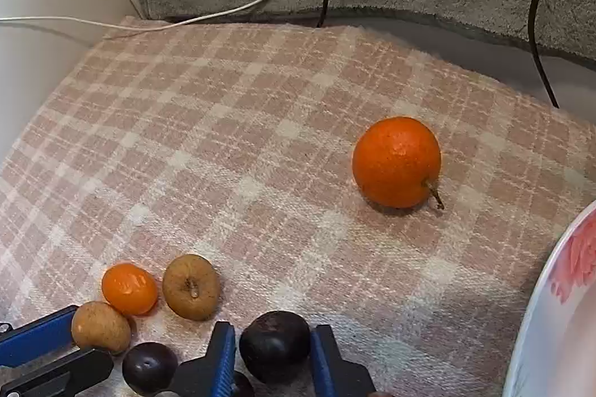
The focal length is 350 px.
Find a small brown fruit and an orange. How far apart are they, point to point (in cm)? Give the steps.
Small brown fruit: pixel (191, 288), depth ≈ 13.7 cm
Orange: pixel (396, 163), depth ≈ 12.0 cm
Gap across the image ≈ 9.1 cm
Depth gap = 13.7 − 12.0 = 1.7 cm
Distance = √(gap across the image² + depth gap²) = √(9.1² + 1.7²) = 9.3 cm
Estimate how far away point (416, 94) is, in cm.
16.4
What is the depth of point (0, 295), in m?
0.191
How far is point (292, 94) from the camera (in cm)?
18.3
